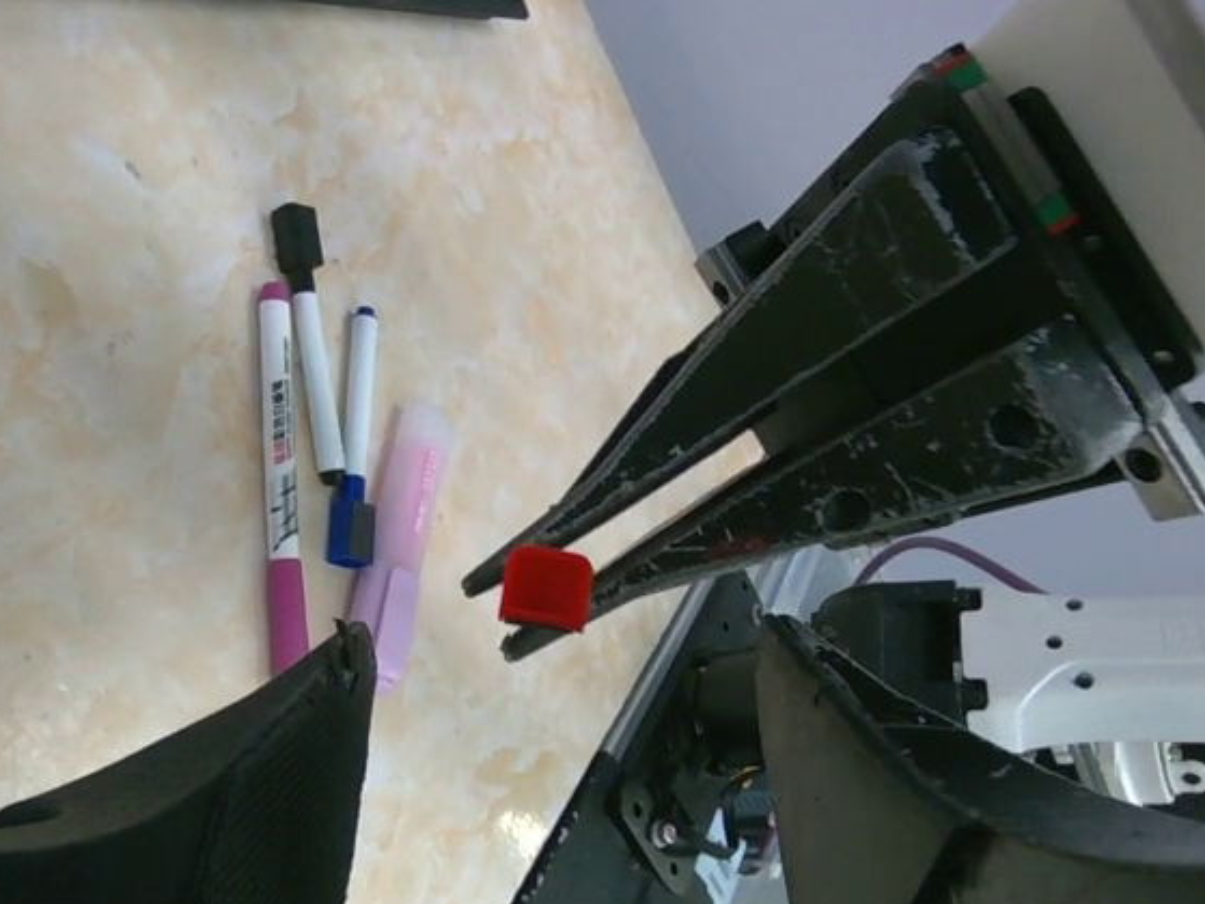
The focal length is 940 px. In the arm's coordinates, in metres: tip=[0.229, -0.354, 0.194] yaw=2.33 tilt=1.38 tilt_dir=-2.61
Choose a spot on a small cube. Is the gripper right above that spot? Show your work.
Small cube: pixel (546, 594)
Spot straight below the gripper: (63, 748)
Error right in the image ~ -0.011 m, ignoring height (the point only appears right of the landing spot because of the viewpoint)
Error up in the image ~ 0.003 m
Image right, in the arm's axes = (cos(yaw), sin(yaw)) = (cos(2.33), sin(2.33)) = (-0.688, 0.725)
Image up, in the arm's axes = (-sin(yaw), cos(yaw)) = (-0.725, -0.688)
Move = error right * image right + error up * image up = -0.011 * (-0.688, 0.725) + 0.003 * (-0.725, -0.688) = (0.005, -0.010) m
Goal = tip + move = (0.229, -0.354) + (0.005, -0.010) = (0.234, -0.364) m
Length of the move = sqrt(0.005**2 + (-0.010)**2) = 0.011 m
Lined up (within 0.02 m)? 0.011 < 0.02, so yes
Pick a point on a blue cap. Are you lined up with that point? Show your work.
Blue cap: pixel (350, 512)
Spot straight below the gripper: (63, 748)
Error right in the image ~ 0.077 m
Error up in the image ~ 0.093 m
Image right, in the arm's axes = (cos(yaw), sin(yaw)) = (cos(2.33), sin(2.33)) = (-0.688, 0.725)
Image up, in the arm's axes = (-sin(yaw), cos(yaw)) = (-0.725, -0.688)
Move = error right * image right + error up * image up = 0.077 * (-0.688, 0.725) + 0.093 * (-0.725, -0.688) = (-0.120, -0.008) m
Goal = tip + move = (0.229, -0.354) + (-0.120, -0.008) = (0.109, -0.362) m
Length of the move = sqrt((-0.120)**2 + (-0.008)**2) = 0.120 m
Lined up (within 0.02 m)? 0.120 >= 0.02, so no
